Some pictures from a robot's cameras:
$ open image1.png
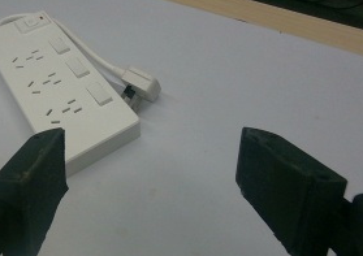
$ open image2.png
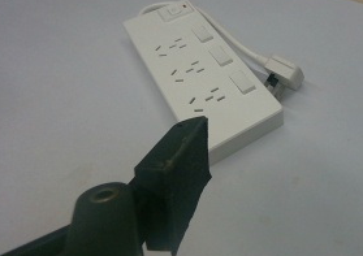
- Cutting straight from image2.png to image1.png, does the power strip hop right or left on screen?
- Left.
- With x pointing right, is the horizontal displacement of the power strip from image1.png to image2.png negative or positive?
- Positive.
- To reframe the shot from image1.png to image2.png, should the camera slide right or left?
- Left.
